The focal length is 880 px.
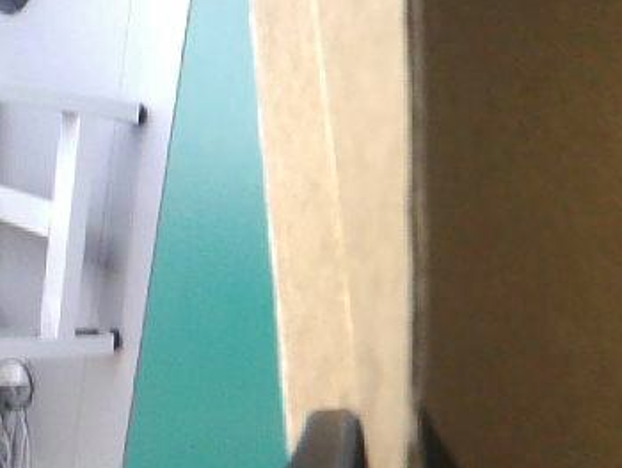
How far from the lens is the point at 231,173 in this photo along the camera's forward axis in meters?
0.43

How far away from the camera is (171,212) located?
472 mm

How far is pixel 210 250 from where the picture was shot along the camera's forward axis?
0.45m

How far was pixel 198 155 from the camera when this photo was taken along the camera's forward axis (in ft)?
1.49

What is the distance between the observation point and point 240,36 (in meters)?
0.43

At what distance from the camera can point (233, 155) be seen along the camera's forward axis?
0.43 m

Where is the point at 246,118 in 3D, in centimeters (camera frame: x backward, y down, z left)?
(-42.9, -5.6, 3.1)

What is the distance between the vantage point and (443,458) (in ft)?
0.33

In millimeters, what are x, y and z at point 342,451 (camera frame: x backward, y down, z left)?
(-101, 25, -4)

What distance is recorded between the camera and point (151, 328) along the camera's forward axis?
0.48 metres

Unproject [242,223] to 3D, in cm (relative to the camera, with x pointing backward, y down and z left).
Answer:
(-42.8, -0.5, 3.3)

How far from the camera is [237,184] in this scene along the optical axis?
1.416ft
